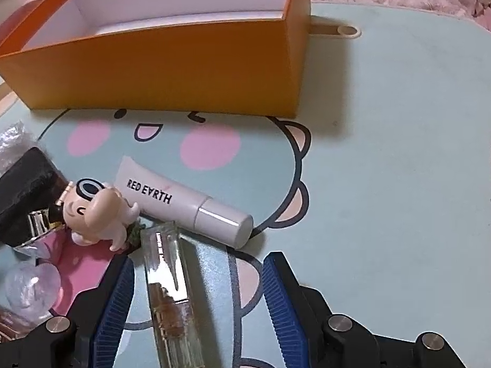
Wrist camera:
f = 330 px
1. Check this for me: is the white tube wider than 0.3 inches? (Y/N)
Y.
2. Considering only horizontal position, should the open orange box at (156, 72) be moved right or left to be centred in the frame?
Right.
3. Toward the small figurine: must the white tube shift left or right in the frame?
Left.
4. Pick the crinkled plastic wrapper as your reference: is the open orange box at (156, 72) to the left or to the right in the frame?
Right.
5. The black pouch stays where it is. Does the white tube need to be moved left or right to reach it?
Left.
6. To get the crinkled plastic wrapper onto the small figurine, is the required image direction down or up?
Down.
